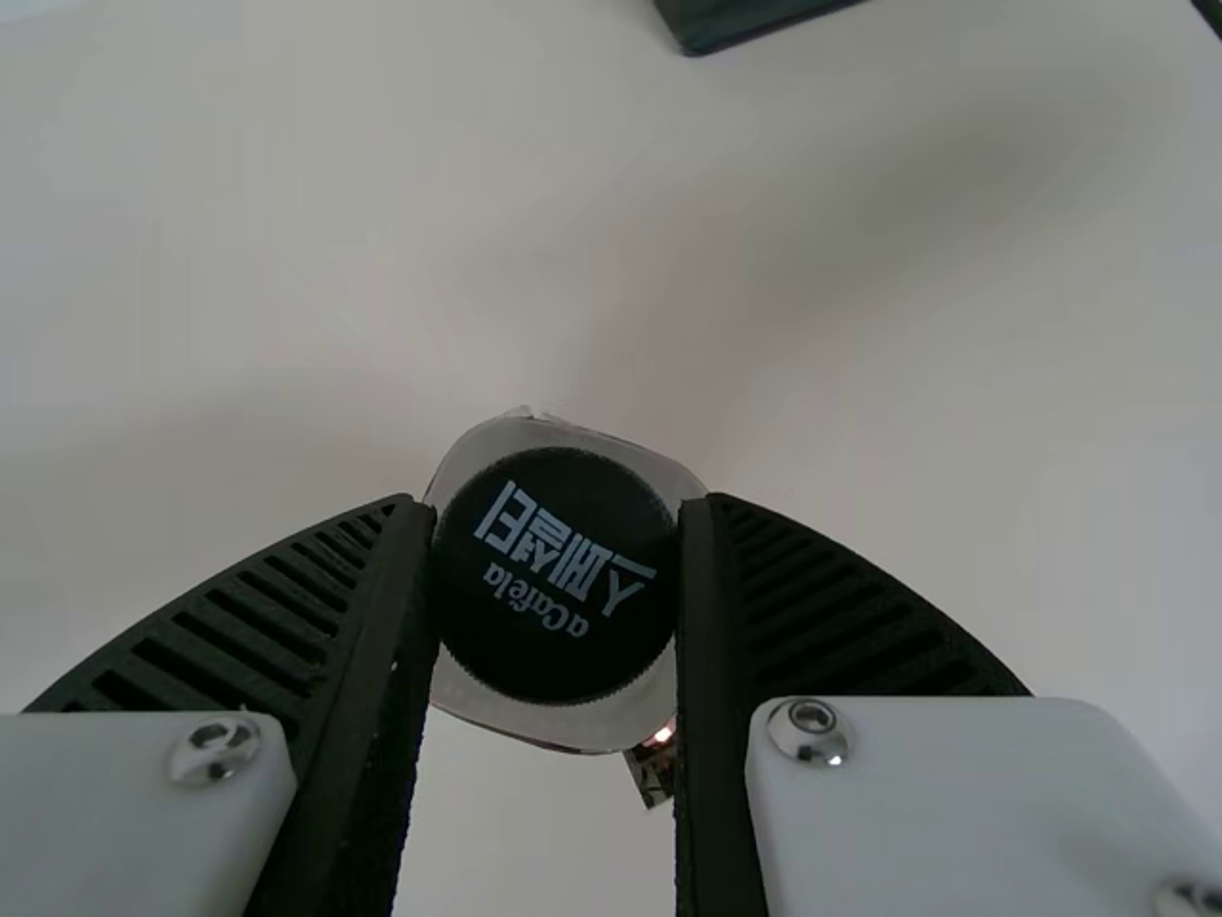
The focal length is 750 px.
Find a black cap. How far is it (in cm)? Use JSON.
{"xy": [554, 577], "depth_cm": 11.3}
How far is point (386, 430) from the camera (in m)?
0.307
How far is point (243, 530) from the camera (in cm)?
29.2
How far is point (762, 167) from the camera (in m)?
0.355
